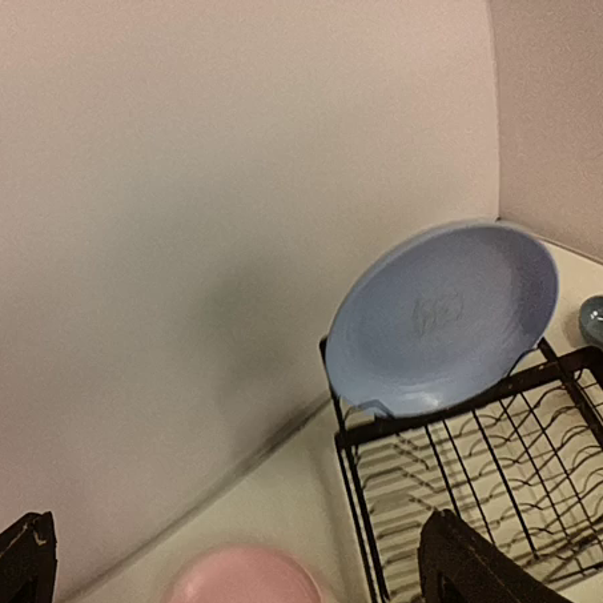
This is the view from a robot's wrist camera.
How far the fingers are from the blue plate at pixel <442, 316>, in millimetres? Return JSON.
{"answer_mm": 294}
